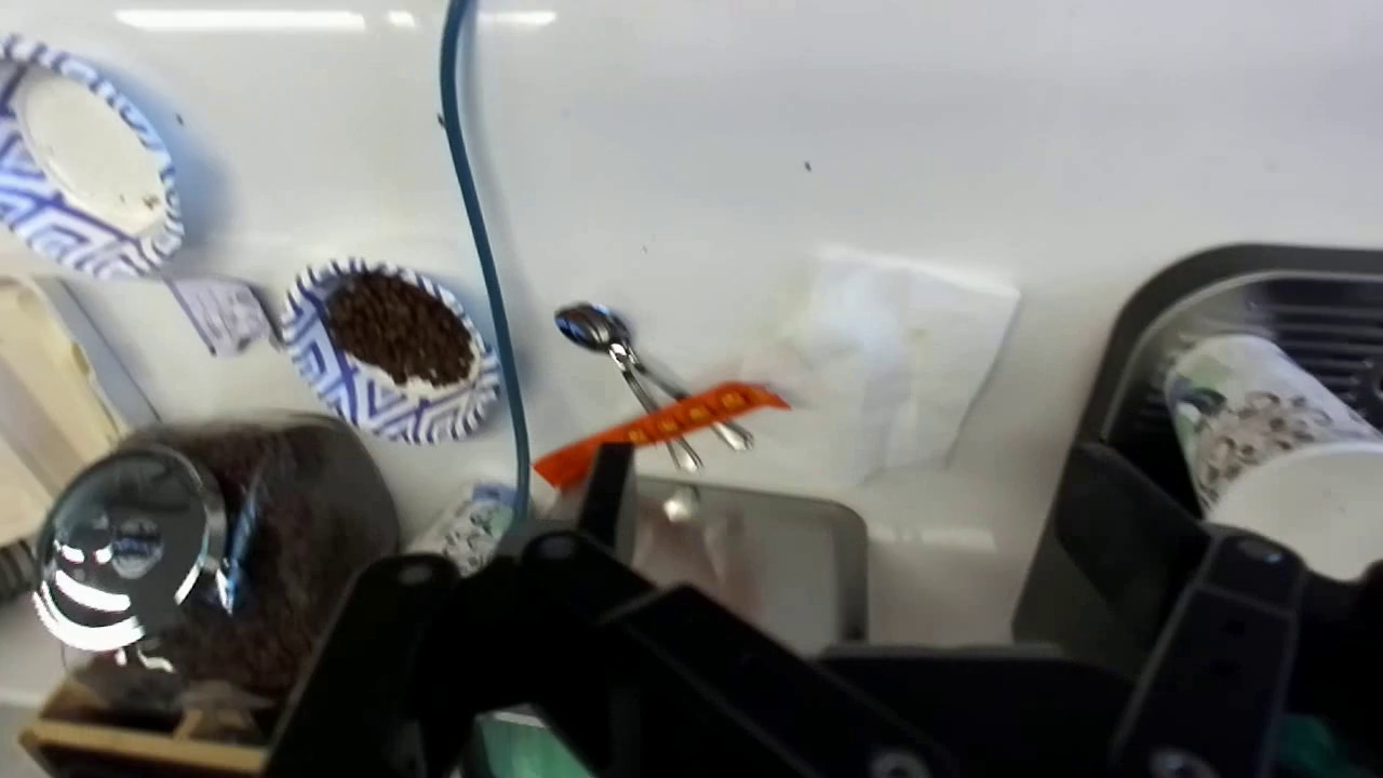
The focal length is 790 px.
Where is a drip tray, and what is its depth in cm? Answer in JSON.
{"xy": [1285, 286], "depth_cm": 41.8}
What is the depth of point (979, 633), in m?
0.640
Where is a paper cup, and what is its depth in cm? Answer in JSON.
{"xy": [1241, 420], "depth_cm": 36.8}
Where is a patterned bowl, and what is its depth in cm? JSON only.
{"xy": [374, 398], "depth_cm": 58.4}
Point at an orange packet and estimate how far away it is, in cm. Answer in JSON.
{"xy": [671, 429], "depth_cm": 55.7}
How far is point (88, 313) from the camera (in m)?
0.608
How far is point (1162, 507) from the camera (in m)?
0.128
